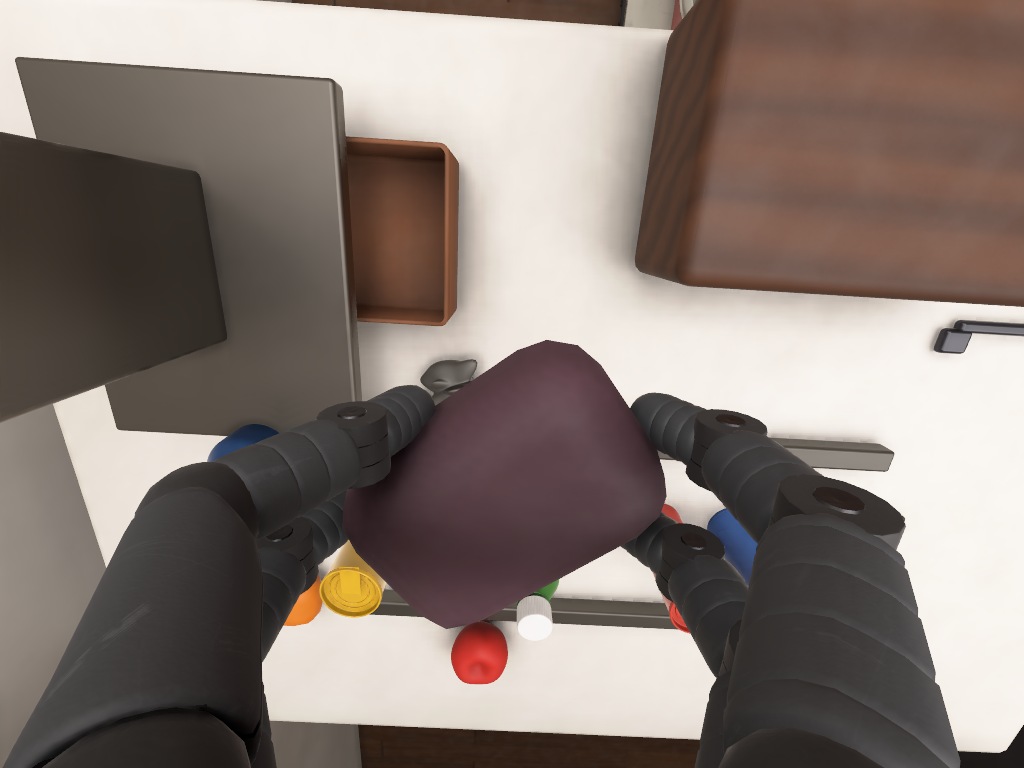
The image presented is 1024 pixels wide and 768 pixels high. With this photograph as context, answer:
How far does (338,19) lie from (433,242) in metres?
0.14

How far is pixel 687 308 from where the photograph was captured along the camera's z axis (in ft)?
1.08

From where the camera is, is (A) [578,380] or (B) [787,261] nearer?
(A) [578,380]

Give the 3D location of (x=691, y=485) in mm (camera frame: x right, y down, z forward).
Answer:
(163, 92, 384)

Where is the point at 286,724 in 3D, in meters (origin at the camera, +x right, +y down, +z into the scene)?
(-0.625, 0.944, 1.171)

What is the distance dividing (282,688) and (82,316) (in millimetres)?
478

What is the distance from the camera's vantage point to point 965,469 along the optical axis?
37.7cm

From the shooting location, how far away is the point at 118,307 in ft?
0.64

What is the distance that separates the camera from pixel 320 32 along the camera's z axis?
0.894ft

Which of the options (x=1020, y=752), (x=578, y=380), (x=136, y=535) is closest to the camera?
(x=136, y=535)

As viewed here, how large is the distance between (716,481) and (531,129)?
279mm

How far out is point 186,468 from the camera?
2.98 inches

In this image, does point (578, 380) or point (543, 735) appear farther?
point (543, 735)

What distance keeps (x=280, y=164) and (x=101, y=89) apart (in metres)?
0.10

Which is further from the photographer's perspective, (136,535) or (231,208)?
(231,208)

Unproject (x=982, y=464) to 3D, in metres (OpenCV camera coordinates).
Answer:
(0.418, 0.071, 0.375)

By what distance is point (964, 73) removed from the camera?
0.638 feet

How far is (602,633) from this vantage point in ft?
1.46

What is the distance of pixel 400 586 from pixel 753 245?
0.23 metres

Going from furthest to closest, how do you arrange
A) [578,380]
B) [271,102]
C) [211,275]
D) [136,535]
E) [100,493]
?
[100,493] > [211,275] > [271,102] > [578,380] > [136,535]

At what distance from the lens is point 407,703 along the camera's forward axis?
0.48 m

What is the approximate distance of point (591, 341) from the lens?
1.114 ft

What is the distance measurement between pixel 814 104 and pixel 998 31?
3.17 inches
